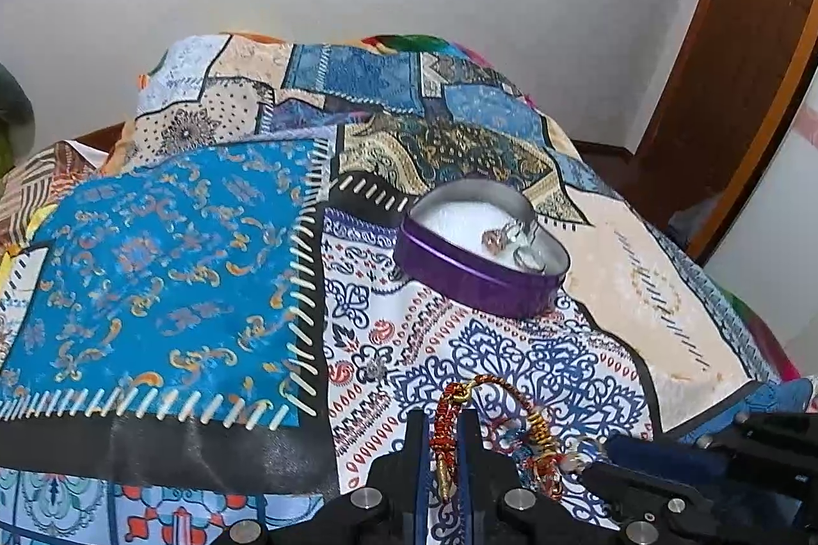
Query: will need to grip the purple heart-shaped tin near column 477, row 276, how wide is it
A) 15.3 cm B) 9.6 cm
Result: B)
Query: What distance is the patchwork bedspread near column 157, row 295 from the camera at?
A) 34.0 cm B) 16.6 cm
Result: B)
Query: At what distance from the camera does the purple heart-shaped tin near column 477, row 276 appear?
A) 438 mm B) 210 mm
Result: B)
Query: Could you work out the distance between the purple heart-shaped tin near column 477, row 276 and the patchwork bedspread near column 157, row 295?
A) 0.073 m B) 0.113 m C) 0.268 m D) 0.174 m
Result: D)
